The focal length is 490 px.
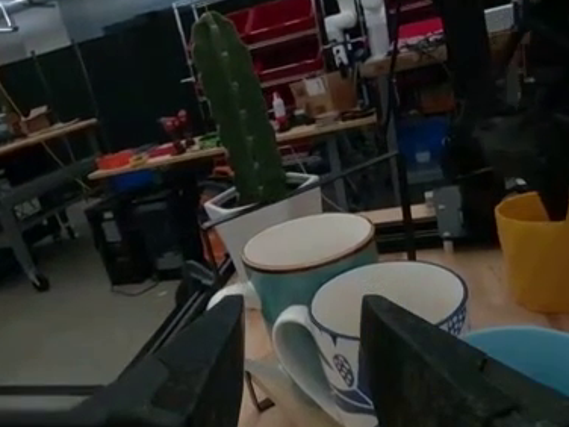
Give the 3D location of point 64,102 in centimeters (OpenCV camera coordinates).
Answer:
(-185.6, -93.4, 408.7)

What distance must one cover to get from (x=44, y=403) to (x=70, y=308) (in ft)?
2.98

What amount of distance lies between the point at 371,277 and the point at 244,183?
315 millimetres

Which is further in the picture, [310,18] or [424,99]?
[310,18]

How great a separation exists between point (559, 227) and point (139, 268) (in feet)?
8.79

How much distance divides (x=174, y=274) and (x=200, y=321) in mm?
2822

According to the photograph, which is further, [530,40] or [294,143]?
[294,143]

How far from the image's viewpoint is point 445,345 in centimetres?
7.9

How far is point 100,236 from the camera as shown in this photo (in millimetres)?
2884

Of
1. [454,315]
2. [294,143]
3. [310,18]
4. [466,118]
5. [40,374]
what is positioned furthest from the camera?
[310,18]

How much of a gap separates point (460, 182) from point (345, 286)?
40.9cm

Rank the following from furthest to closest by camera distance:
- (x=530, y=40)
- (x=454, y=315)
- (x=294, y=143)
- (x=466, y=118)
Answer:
(x=294, y=143), (x=466, y=118), (x=530, y=40), (x=454, y=315)

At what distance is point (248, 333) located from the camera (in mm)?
540

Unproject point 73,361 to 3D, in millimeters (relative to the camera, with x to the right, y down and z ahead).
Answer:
(-968, 676, 2173)

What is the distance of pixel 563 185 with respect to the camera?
38.8 cm

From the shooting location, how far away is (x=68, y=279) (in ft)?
10.56

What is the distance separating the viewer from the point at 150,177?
9.801 ft

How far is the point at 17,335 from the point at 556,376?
113.82 inches

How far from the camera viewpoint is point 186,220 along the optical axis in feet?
9.12

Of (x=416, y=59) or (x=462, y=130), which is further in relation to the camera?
(x=416, y=59)

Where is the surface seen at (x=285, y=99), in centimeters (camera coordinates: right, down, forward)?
(0.1, -68.1, 297.2)

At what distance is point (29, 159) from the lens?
12.058 ft

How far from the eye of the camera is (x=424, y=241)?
663mm
